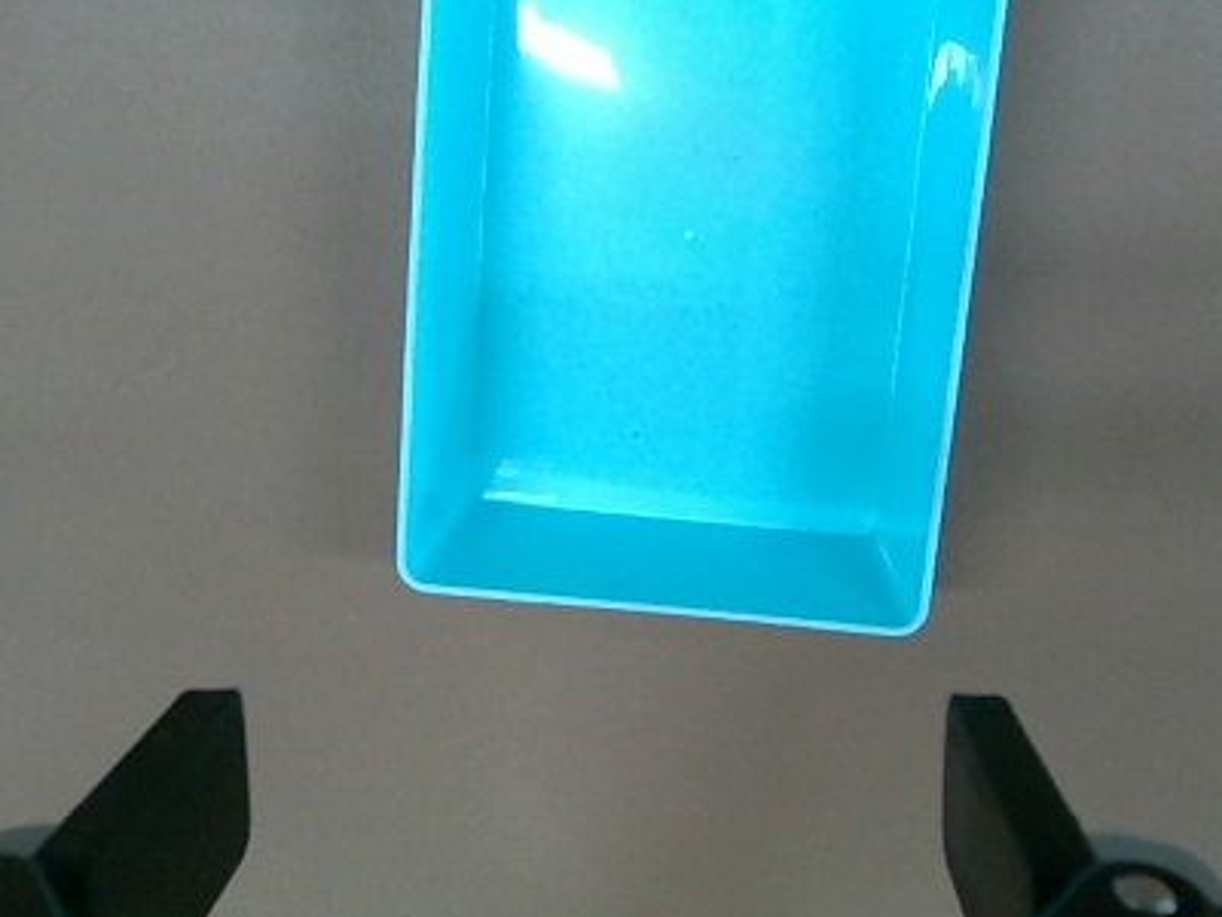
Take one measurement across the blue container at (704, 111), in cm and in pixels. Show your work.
Actual size ≈ 24.3 cm
Edges: (415, 225), (969, 266)
Size in the image = √((969 - 415)² + (266 - 225)²) = 556 px
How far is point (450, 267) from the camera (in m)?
0.56
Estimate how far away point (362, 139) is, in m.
0.60
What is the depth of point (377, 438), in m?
0.63
